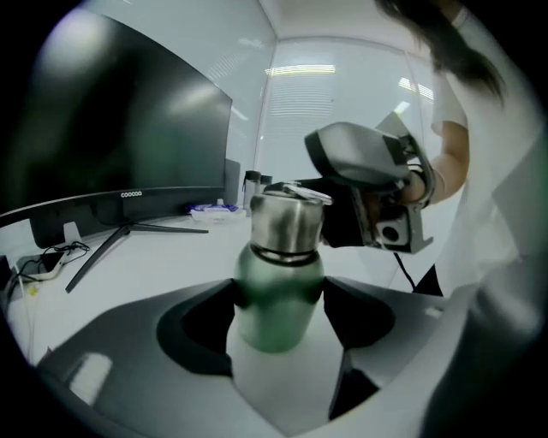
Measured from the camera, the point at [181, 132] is 9.6in away.
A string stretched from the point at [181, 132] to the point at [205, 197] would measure 11.2in.
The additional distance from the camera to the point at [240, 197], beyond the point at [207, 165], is 17.3in.
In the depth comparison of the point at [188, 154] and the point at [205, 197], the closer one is the point at [188, 154].
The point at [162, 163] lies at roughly 8.7in from the camera.
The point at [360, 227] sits 4.8in from the camera.
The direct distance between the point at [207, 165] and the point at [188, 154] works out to 3.0in.
